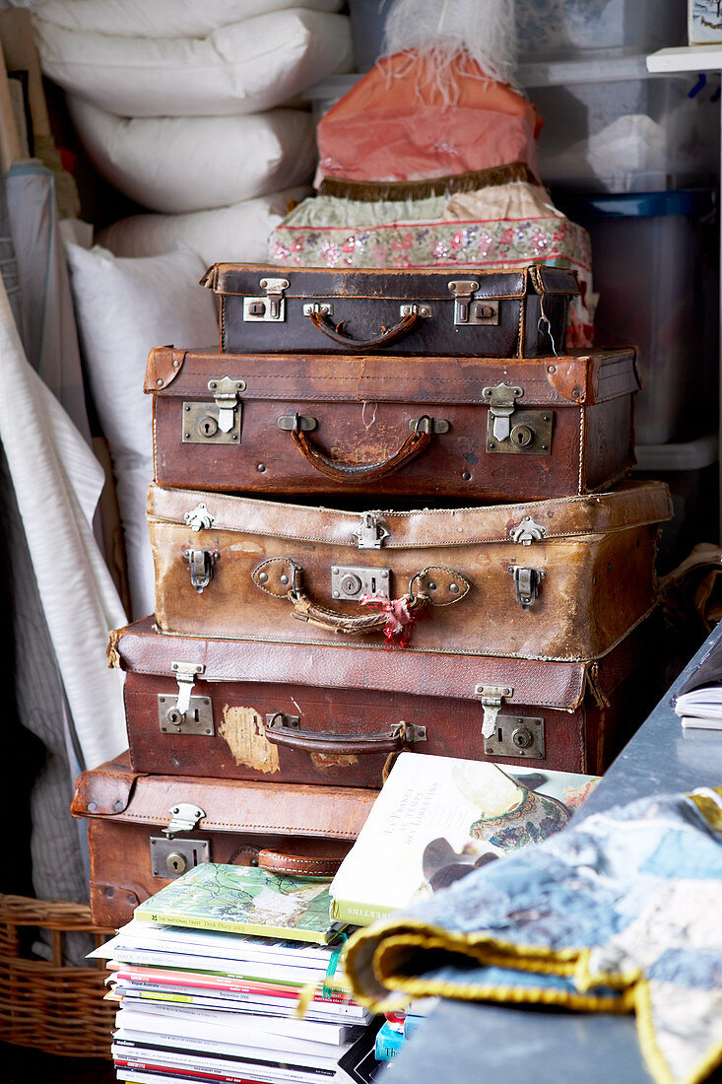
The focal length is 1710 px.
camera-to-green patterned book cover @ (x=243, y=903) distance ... 1.86 m
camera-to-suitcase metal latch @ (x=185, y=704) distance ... 2.03 m
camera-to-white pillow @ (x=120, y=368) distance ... 2.40 m
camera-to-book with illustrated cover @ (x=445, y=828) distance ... 1.70 m
